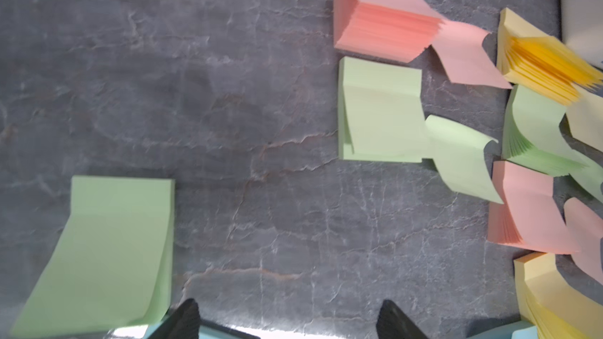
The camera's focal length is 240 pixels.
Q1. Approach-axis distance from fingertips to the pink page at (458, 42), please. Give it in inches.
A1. 7.9 in ahead.

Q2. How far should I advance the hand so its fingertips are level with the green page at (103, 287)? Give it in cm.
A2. Looks like 1.5 cm.

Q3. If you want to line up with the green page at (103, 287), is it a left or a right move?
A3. Left, no doubt.

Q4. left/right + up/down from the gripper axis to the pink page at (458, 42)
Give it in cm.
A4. You'd move 16.9 cm right and 9.5 cm up.

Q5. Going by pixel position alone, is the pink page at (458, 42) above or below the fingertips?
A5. The pink page at (458, 42) appears above the fingertips in the shot.

